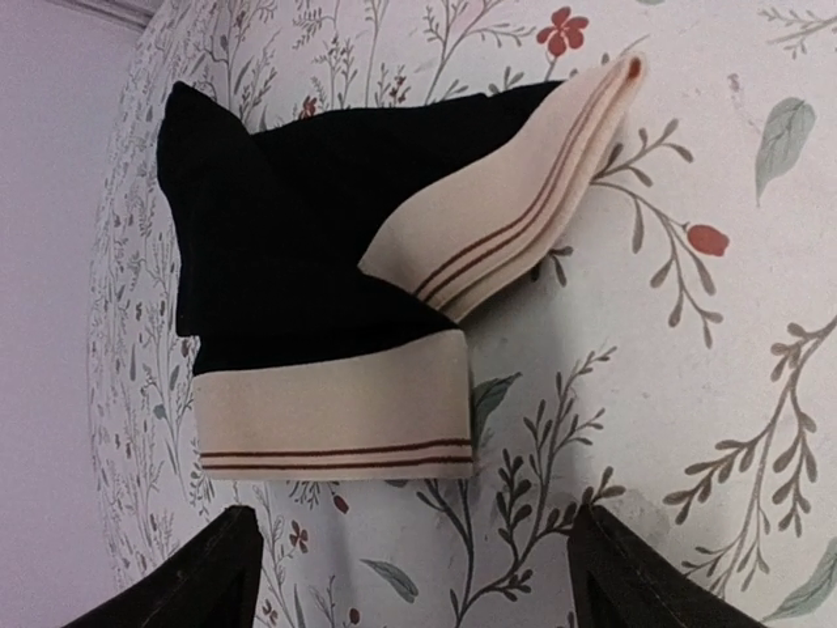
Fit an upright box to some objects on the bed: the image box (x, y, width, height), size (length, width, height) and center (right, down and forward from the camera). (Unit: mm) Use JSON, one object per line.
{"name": "black and cream cloth", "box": [157, 55, 488, 425], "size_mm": [234, 134, 47], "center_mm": [-57, -26, 158]}

